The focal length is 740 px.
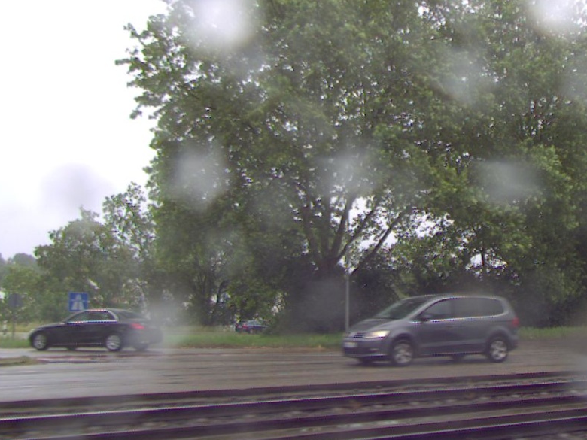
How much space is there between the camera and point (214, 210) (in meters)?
31.5

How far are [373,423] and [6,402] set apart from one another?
4.76 metres

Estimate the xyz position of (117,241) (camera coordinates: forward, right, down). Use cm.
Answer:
(7930, -1819, 226)

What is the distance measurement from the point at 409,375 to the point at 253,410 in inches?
135

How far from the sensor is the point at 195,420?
9.13 m

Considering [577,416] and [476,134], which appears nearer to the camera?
[577,416]

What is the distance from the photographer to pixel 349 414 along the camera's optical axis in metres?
8.96

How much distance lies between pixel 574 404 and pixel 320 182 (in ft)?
74.8

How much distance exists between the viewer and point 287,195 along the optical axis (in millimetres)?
32430

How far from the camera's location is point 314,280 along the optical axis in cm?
3415

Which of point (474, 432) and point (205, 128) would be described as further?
point (205, 128)

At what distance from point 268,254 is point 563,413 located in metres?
26.9

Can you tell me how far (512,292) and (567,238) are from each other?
4039mm

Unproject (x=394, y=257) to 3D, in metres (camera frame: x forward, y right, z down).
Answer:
(37.85, 5.24, 1.87)

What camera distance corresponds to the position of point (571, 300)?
38828mm

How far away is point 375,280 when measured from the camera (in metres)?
36.8

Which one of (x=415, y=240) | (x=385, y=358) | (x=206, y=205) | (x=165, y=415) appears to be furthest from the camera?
(x=415, y=240)

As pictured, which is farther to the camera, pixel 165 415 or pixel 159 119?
pixel 159 119

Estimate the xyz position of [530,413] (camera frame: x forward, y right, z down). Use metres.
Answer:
(8.97, 3.00, 2.33)

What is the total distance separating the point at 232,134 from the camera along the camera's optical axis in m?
31.6

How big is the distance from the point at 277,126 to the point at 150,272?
5514 centimetres

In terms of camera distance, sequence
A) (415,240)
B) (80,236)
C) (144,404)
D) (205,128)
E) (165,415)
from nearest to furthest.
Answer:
(165,415), (144,404), (205,128), (415,240), (80,236)

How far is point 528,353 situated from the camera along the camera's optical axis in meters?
19.1
